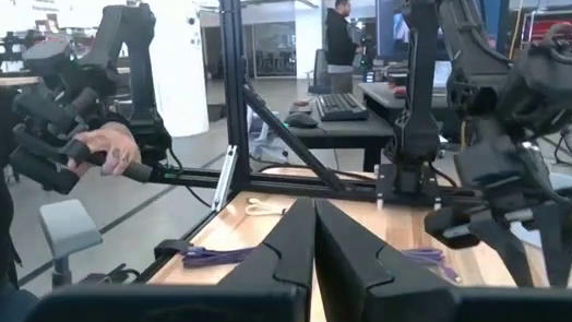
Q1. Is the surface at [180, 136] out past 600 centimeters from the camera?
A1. No

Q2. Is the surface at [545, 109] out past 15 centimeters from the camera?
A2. Yes

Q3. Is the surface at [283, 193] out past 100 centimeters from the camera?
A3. No

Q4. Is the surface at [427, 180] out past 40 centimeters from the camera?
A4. Yes

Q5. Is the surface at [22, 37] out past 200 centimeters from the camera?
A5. Yes

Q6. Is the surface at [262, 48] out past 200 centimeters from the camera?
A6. Yes

